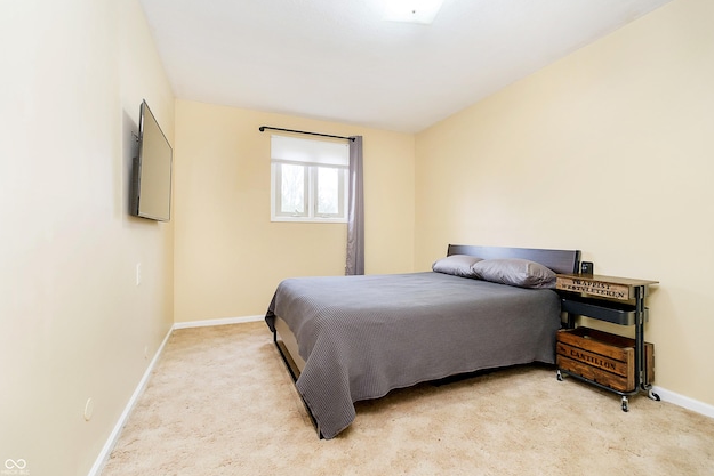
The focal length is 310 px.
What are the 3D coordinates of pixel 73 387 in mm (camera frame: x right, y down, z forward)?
(-1057, 559, 1171)

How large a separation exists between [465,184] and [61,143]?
361 centimetres

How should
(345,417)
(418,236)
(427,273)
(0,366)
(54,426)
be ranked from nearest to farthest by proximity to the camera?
(0,366), (54,426), (345,417), (427,273), (418,236)

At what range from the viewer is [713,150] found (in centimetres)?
185

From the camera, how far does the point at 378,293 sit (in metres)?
2.34

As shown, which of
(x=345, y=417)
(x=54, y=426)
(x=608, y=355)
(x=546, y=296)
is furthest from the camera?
(x=546, y=296)

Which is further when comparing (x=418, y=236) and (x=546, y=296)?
(x=418, y=236)

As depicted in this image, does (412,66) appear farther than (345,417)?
Yes

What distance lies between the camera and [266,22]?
89.3 inches

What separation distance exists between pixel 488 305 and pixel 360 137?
2985 mm

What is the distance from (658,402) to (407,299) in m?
1.76

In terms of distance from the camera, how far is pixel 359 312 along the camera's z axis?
6.08ft

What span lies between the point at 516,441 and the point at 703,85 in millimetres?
2419

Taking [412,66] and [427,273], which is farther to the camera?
[427,273]

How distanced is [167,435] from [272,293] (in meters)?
2.40

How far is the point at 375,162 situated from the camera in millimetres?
4571

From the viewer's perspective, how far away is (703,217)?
1.89m

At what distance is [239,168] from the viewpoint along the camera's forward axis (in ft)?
12.7

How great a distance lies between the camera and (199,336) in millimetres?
3338

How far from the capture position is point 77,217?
47.0 inches

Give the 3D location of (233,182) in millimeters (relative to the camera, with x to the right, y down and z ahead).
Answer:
(-1525, -695, 3855)

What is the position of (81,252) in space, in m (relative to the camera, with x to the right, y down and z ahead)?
(-1.09, 0.06, 1.23)

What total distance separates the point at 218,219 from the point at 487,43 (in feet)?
10.9
